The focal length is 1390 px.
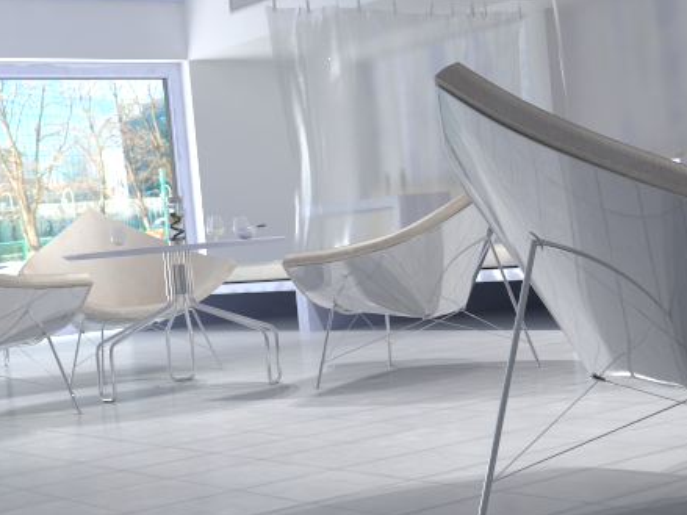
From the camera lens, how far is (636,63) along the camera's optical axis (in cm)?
641

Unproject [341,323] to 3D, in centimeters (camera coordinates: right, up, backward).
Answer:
(-1, -38, -799)

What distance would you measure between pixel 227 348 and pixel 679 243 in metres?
5.37

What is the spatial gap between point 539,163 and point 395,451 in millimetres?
1272

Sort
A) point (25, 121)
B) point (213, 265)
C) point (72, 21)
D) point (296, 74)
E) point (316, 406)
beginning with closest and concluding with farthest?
point (316, 406) → point (213, 265) → point (296, 74) → point (72, 21) → point (25, 121)

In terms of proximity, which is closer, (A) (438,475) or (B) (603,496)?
(B) (603,496)

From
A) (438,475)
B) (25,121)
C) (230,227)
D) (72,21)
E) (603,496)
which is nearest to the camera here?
(603,496)

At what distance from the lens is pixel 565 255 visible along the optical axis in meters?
2.18

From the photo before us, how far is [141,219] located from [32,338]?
778cm

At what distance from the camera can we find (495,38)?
29.2ft

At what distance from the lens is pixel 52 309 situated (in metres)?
4.59

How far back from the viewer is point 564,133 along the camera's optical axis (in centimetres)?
203

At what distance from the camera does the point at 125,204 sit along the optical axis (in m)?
12.4

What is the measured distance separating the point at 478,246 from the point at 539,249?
256 centimetres

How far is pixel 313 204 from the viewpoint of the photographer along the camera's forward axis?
794 centimetres

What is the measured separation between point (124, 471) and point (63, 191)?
9.02m

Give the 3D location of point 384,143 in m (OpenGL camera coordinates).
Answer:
(0.24, 0.68, -8.29)

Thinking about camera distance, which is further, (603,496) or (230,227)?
(230,227)

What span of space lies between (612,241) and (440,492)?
0.77 m

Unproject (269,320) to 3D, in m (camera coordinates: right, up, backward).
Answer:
(-0.51, -0.44, -9.70)

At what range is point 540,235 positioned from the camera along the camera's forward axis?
2.20 metres

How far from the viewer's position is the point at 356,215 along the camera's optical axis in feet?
26.6

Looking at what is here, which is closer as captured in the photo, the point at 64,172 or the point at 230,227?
the point at 230,227
